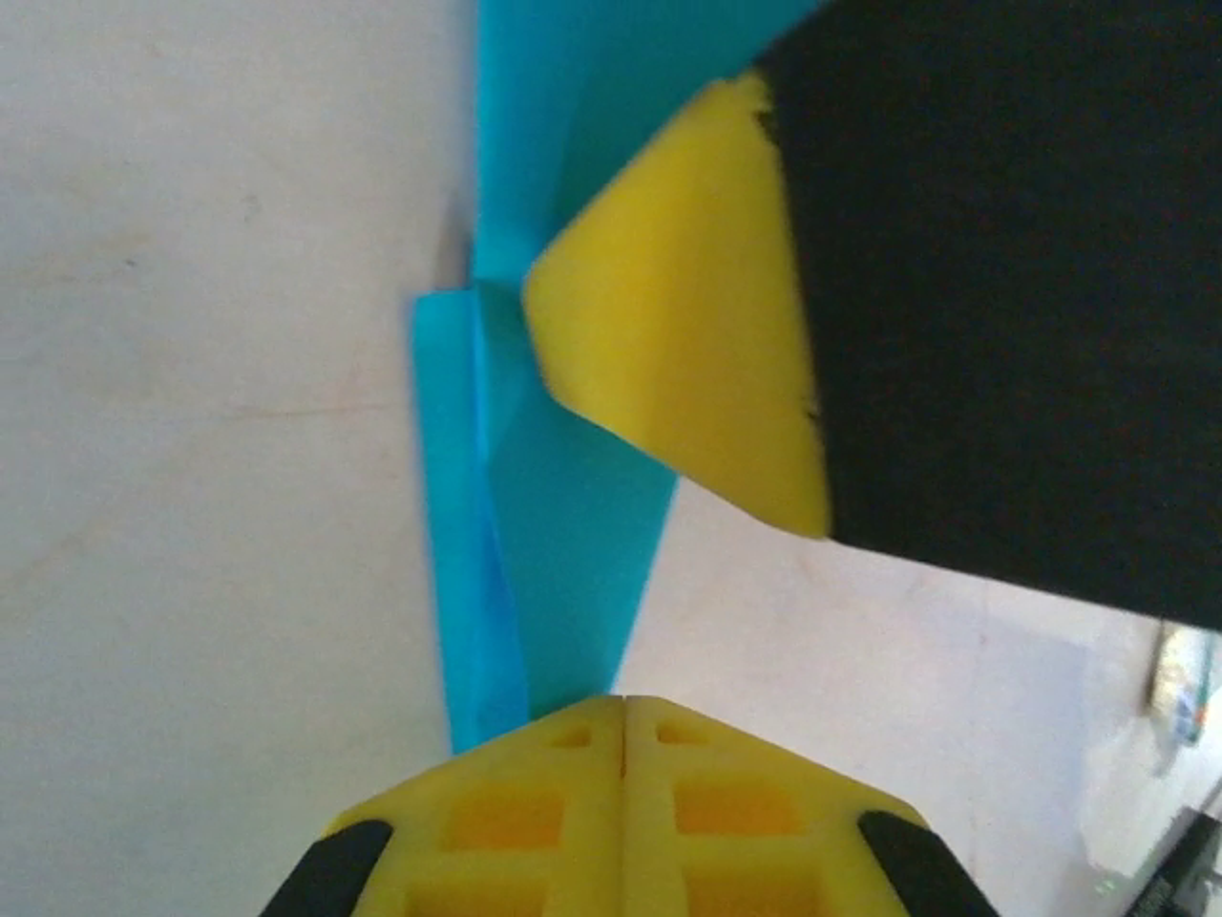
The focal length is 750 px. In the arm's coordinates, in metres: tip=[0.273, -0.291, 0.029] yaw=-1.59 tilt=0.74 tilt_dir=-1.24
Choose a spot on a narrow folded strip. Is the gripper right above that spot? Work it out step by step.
Narrow folded strip: pixel (468, 574)
Spot straight below the gripper: (569, 700)
Error right in the picture ≈ -0.014 m
Error up in the picture ≈ 0.022 m
Picture right, in the arm's axes = (cos(yaw), sin(yaw)) = (cos(-1.59), sin(-1.59)) = (-0.019, -1.000)
Picture up, in the arm's axes = (-sin(yaw), cos(yaw)) = (1.000, -0.019)
Move = error right · picture right + error up · picture up = -0.014 · (-0.019, -1.000) + 0.022 · (1.000, -0.019) = (0.022, 0.014) m
Target = tip + move = (0.273, -0.291) + (0.022, 0.014) = (0.295, -0.277) m
Length of the move = √(0.022² + 0.014²) = 0.026 m
Lined up (within 0.02 m)? 0.026 ≥ 0.02, so no
